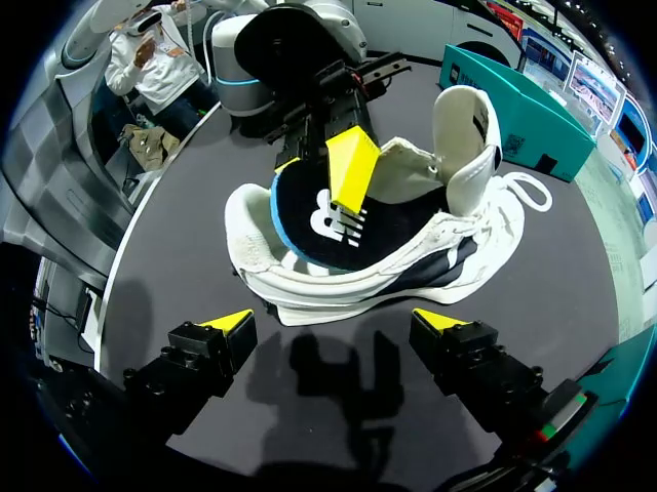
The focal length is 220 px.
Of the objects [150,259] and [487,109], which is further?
[150,259]

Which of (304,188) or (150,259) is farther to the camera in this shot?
(150,259)

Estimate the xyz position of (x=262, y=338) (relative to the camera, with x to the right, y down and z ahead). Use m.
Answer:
(-0.066, 0.096, 0.179)

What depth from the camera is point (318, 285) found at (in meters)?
0.117

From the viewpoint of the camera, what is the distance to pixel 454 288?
165 millimetres

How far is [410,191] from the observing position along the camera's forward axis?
0.159 metres

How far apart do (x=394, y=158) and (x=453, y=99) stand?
0.186 feet

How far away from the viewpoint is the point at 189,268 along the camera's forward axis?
0.722 feet

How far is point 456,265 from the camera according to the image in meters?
0.148

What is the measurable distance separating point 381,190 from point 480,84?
0.377 m

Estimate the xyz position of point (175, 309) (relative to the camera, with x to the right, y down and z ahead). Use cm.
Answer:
(-18.3, 8.5, 19.3)

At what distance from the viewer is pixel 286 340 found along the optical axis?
17.8 cm

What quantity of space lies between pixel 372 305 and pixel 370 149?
0.132 metres

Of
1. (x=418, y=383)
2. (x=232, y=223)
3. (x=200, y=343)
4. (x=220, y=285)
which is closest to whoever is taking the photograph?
(x=200, y=343)

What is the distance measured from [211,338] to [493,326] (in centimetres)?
23.7

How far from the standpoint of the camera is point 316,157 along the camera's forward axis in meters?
0.131

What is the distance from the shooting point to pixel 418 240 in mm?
104

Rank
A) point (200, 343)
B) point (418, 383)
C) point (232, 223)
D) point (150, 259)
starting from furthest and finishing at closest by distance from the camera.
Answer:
point (150, 259), point (418, 383), point (232, 223), point (200, 343)

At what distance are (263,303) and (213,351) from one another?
0.136 m

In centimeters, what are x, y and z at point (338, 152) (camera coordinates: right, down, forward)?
(0.3, -4.2, 10.4)

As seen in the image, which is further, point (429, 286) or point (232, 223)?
point (429, 286)

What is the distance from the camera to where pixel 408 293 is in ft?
0.589

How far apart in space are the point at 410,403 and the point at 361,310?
0.101 meters
